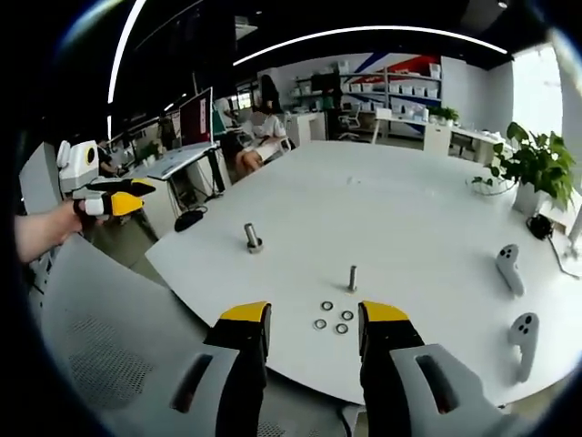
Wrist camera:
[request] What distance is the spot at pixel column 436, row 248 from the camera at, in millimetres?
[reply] 349
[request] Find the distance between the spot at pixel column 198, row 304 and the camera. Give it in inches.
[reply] 11.8
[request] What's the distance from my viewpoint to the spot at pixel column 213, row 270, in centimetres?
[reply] 37.3
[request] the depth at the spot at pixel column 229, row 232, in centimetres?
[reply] 48.2
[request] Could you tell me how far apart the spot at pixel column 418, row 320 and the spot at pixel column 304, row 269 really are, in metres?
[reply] 0.228
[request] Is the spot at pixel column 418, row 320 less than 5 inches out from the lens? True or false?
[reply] false
